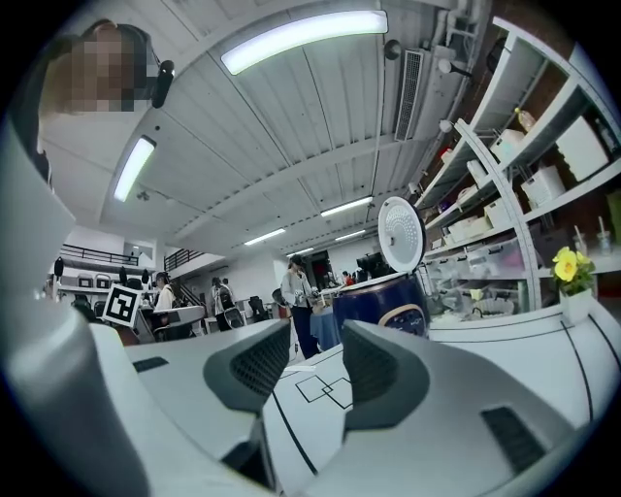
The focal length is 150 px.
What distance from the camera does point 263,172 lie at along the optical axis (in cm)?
211.8

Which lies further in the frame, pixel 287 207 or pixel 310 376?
pixel 287 207

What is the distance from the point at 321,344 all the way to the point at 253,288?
3.521 m

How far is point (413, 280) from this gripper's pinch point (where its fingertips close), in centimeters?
38.6

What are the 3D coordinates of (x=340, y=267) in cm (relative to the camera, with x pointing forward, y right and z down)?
(507.7, 92.1, 63.3)

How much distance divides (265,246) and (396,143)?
4.340m

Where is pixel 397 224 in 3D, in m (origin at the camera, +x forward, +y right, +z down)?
(0.483, 0.300, -0.089)

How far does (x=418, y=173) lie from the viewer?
255.6 cm

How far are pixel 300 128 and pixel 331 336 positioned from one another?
2.528 m

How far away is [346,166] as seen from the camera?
2.421 m

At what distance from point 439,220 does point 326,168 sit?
1.961 m

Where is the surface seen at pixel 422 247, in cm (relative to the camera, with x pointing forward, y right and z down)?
(36.0, 30.7, -0.7)

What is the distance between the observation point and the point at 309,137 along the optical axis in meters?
1.708

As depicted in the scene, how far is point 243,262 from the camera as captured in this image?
182.60 inches

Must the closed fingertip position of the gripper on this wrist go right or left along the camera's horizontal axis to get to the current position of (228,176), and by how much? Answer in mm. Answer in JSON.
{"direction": "left", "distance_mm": 1318}

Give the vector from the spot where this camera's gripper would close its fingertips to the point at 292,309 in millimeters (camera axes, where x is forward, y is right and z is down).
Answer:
(1720, -271, 727)

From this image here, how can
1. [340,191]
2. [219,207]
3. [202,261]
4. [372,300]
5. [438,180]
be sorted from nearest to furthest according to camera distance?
[372,300], [438,180], [219,207], [340,191], [202,261]

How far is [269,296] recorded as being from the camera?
4.334m

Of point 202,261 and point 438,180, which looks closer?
point 438,180

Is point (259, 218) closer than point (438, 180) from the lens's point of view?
No

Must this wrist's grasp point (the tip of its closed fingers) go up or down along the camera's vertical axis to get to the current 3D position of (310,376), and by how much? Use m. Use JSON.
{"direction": "down", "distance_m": 0.312}

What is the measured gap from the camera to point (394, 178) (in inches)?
117.73

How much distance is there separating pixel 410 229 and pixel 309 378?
0.538 m

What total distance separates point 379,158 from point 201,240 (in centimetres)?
469.1

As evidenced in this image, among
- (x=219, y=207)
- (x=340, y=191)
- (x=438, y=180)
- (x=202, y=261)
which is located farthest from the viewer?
(x=202, y=261)

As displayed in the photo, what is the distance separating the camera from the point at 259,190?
89.55 inches

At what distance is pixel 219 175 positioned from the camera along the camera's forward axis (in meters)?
1.876
